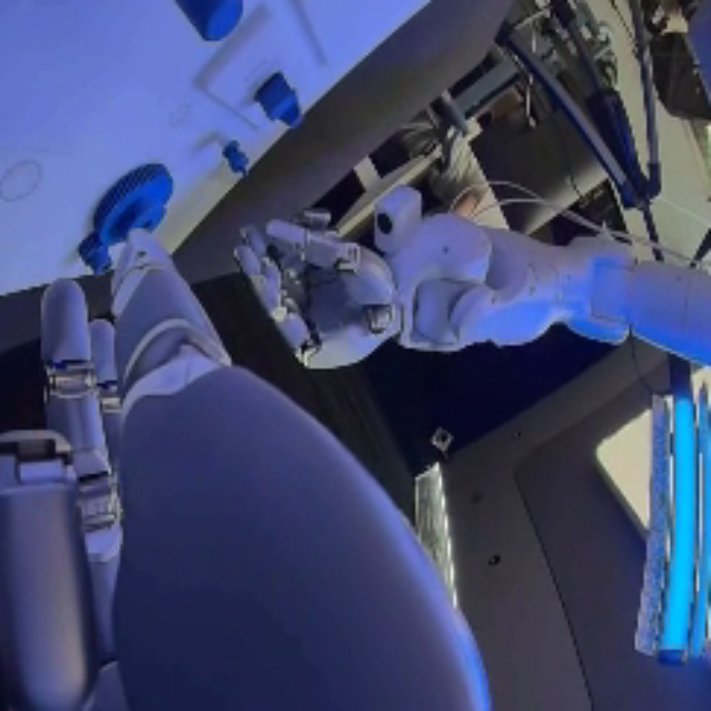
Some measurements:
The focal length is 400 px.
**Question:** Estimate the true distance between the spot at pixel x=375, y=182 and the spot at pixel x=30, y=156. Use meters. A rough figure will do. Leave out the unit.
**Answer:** 1.6

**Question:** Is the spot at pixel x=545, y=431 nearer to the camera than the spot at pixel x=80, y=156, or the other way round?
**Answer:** spot at pixel x=80, y=156

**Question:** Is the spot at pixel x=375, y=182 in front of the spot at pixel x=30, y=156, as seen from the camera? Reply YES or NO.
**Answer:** NO

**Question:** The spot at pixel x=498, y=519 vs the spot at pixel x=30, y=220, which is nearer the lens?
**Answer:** spot at pixel x=30, y=220

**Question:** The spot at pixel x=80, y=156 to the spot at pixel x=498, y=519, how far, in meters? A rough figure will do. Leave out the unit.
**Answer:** 2.7

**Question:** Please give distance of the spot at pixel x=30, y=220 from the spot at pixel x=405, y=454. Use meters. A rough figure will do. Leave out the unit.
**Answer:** 3.0

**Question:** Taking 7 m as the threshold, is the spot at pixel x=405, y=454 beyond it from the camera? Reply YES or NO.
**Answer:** NO

